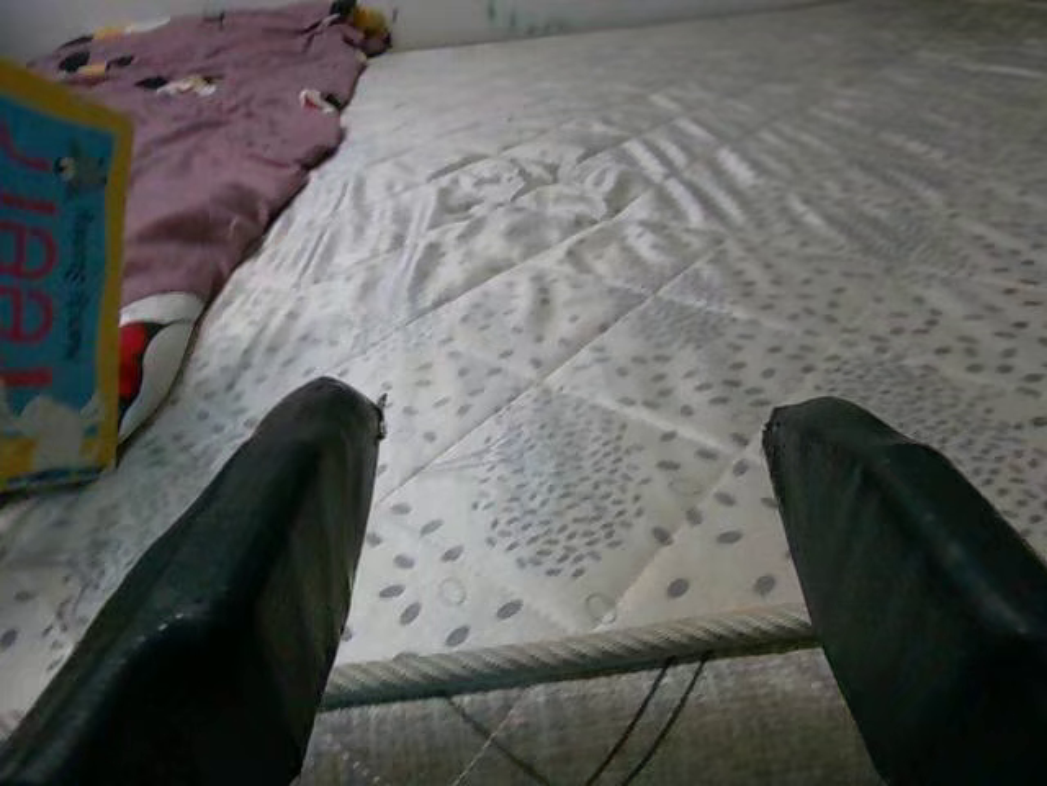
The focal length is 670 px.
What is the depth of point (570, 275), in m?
0.416
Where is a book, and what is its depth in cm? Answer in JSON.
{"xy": [58, 277], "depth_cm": 28.7}
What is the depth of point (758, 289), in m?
0.380
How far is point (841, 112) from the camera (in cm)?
68.2
